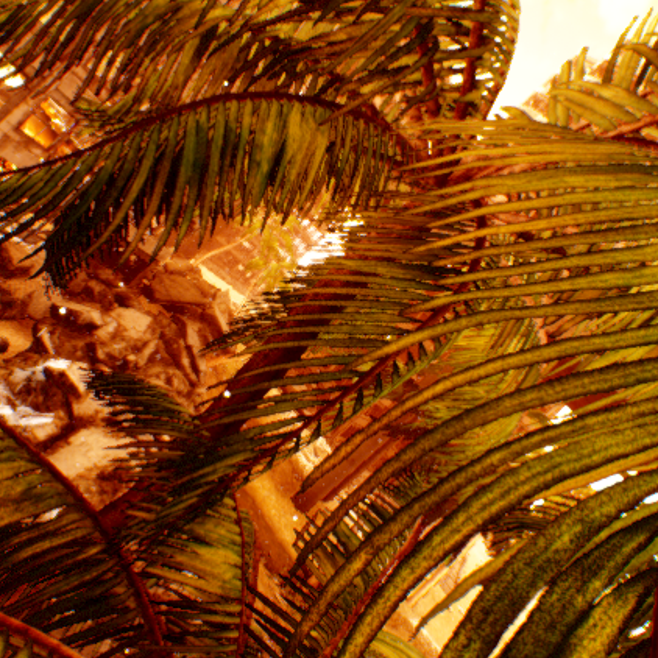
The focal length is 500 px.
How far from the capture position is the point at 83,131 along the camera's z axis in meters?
5.72

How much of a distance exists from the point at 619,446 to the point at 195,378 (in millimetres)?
22274

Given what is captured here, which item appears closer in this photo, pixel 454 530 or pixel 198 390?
pixel 454 530

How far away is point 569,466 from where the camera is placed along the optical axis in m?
1.10

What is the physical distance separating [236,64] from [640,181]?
10.8 ft

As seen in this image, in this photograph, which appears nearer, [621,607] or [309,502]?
[621,607]

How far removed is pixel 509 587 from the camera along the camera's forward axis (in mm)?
988

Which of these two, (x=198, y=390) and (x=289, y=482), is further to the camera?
(x=289, y=482)

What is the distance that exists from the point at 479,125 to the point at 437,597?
4246 centimetres

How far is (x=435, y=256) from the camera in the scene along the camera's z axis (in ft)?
7.66

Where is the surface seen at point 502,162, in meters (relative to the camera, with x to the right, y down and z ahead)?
(0.60, -0.59, 1.74)

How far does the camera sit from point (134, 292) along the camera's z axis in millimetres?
24488

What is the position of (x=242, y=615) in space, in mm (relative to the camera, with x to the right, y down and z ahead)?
(-365, 1173, 2145)

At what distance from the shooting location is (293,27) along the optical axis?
4.40 meters

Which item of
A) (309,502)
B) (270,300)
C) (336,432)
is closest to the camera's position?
(270,300)

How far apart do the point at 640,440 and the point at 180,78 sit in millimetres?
4203

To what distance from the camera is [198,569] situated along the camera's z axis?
199cm

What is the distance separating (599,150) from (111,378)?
7.53ft

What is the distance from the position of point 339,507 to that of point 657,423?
718mm

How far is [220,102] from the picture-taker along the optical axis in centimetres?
221

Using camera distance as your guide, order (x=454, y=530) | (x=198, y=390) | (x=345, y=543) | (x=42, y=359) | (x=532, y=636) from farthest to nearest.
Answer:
(x=198, y=390) > (x=42, y=359) > (x=345, y=543) > (x=454, y=530) > (x=532, y=636)

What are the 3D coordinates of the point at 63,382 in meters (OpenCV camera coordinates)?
(-7.49, 1.47, 13.80)

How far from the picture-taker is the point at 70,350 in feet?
57.2
